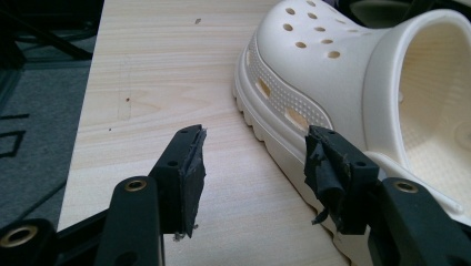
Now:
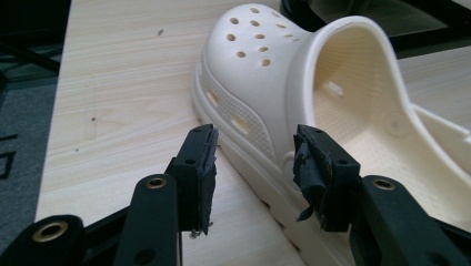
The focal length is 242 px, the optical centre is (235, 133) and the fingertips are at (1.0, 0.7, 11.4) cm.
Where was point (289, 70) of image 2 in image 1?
[368, 63]
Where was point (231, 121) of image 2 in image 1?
[284, 115]
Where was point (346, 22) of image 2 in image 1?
[438, 16]
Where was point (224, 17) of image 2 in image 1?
[279, 6]
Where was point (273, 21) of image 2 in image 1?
[332, 16]
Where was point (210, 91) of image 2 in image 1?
[260, 81]
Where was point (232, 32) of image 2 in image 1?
[289, 22]
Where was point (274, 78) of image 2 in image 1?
[347, 70]
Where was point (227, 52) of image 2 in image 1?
[284, 42]
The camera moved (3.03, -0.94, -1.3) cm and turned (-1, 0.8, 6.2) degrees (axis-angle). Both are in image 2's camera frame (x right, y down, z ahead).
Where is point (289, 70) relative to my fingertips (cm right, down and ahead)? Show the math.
Match in image 1: (368, 63)
Lens distortion: small
Corrected for the turn = (368, 63) rotated by (1, -0.8, -6.2) degrees = (356, 45)
Disparity in x = 356 - 289 = 67 px
Pixels from centre = 356 - 235 = 121 px
Depth = (focal length * move right - pixels from centre * move ahead) / disparity = (242 * 3.03 - 121 * (-1.3)) / 67 = (733.26 - (-157.3)) / 67 = 890.56 / 67 = 13.3 cm
Right of the camera = (x - centre x) * depth / focal length = (289 - 235) * 13.3 / 242 = 3.0 cm
Down from the camera = (y - centre y) * depth / focal length = (70 - 133) * 13.3 / 242 = -3.5 cm
Offset = (right, down, depth) - fingertips = (3.0, -3.5, 13.3) - (1.0, 0.7, 11.4) = (2.0, -4.2, 1.9) cm
Between the fingers? no
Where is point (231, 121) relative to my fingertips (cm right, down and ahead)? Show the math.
Match in image 1: (284, 115)
Lens distortion: small
Corrected for the turn = (284, 115) rotated by (1, -0.8, -6.2) degrees = (278, 106)
Disparity in x = 278 - 231 = 47 px
Pixels from centre = 278 - 235 = 43 px
Depth = (focal length * move right - pixels from centre * move ahead) / disparity = (242 * 3.03 - 43 * (-1.3)) / 47 = (733.26 - (-55.9)) / 47 = 789.16 / 47 = 16.8 cm
Right of the camera = (x - centre x) * depth / focal length = (231 - 235) * 16.8 / 242 = -0.3 cm
Down from the camera = (y - centre y) * depth / focal length = (121 - 133) * 16.8 / 242 = -0.8 cm
Offset = (right, down, depth) - fingertips = (-0.3, -0.8, 16.8) - (1.0, 0.7, 11.4) = (-1.3, -1.5, 5.4) cm
Between the fingers? no
